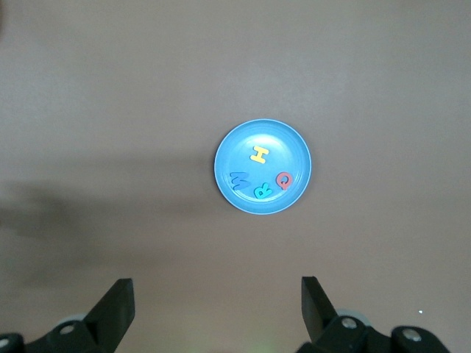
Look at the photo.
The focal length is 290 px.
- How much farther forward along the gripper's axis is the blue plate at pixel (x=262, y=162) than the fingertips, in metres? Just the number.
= 0.437
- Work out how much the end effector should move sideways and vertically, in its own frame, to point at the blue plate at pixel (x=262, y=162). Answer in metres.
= 0.068 to the right, then 0.042 up
